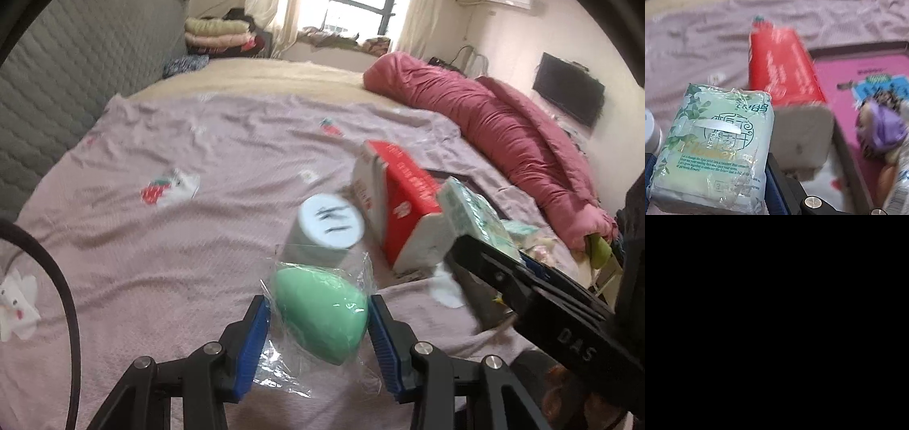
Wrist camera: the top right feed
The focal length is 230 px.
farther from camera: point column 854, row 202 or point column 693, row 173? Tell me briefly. I'd go with point column 854, row 202.
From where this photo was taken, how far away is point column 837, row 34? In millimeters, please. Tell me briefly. The depth is 474 millimeters.
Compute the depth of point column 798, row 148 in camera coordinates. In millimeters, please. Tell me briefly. Close to 225 millimeters.
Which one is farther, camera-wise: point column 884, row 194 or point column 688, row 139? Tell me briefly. Point column 884, row 194 sits farther back.
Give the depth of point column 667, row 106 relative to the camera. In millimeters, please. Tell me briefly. That's 326 millimeters.
